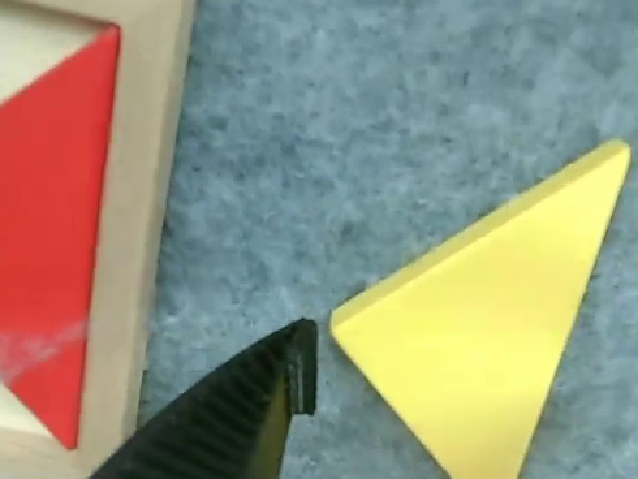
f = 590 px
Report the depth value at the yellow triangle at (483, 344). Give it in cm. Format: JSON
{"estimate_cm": 12.3}

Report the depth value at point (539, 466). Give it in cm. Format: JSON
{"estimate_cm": 14.3}

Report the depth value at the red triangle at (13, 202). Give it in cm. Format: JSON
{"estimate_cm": 11.8}

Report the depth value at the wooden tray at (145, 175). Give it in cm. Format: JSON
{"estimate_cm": 11.4}

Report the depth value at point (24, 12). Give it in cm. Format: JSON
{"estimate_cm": 10.6}

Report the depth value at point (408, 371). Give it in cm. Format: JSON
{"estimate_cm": 12.6}

